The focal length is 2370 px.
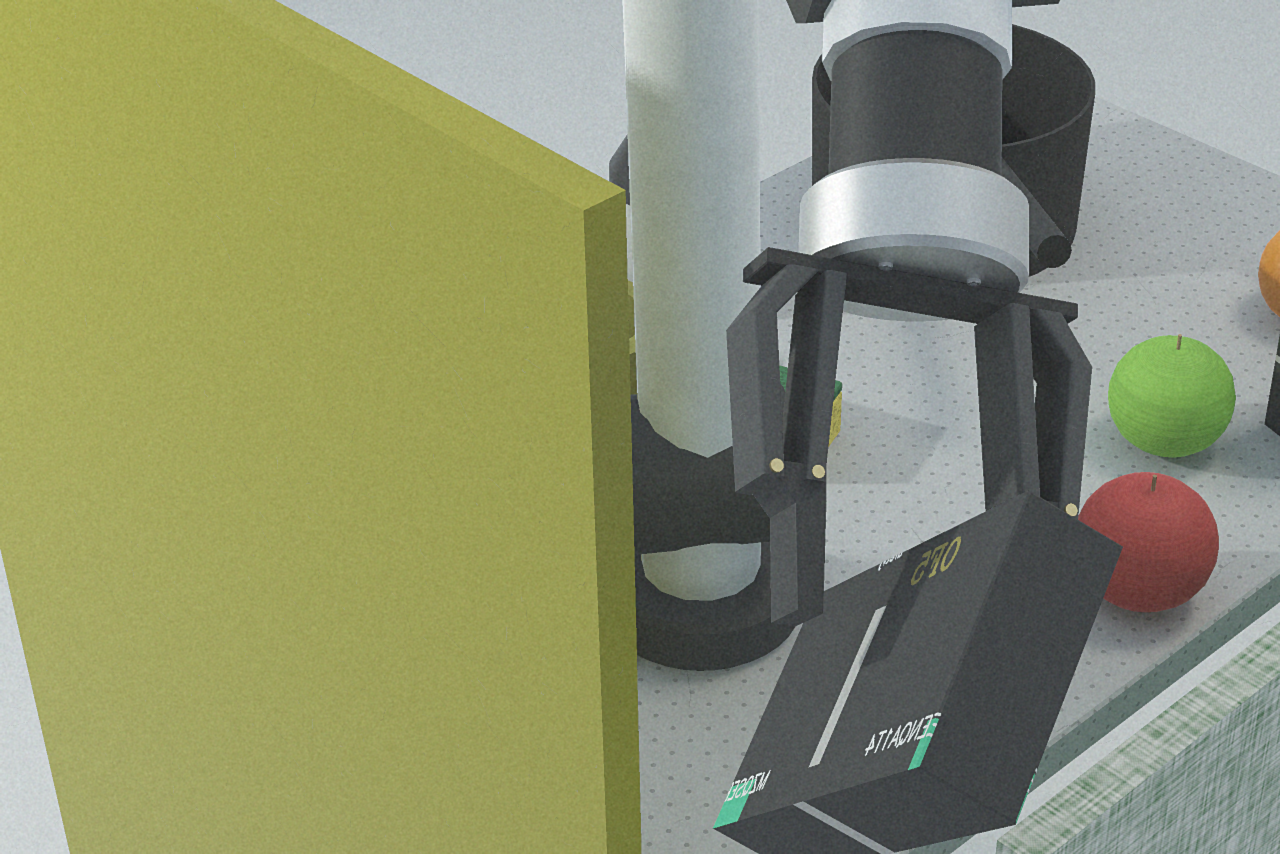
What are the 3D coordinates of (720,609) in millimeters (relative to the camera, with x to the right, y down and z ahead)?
(46, 104, 1343)

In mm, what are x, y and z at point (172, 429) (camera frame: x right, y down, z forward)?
(-233, 1, 1179)

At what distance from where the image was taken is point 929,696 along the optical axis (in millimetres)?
722

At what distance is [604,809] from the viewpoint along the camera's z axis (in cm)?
100.5

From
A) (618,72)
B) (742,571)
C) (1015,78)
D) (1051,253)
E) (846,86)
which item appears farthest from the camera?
(618,72)

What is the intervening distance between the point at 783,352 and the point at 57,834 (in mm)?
1012

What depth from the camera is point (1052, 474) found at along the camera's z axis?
2.738 feet

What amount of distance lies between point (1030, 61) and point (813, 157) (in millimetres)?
184

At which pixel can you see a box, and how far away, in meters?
[924,690], 0.729 meters

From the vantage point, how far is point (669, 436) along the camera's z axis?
129.2 centimetres

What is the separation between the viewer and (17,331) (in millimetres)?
1281

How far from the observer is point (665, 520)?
129.7 centimetres

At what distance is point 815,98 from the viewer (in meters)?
1.671

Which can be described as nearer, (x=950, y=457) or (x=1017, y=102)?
(x=950, y=457)

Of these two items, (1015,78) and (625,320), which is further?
(1015,78)

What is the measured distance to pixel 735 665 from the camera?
134.9 centimetres

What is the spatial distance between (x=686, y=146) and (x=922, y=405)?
41.2 cm

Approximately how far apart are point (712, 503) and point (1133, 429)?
329 mm
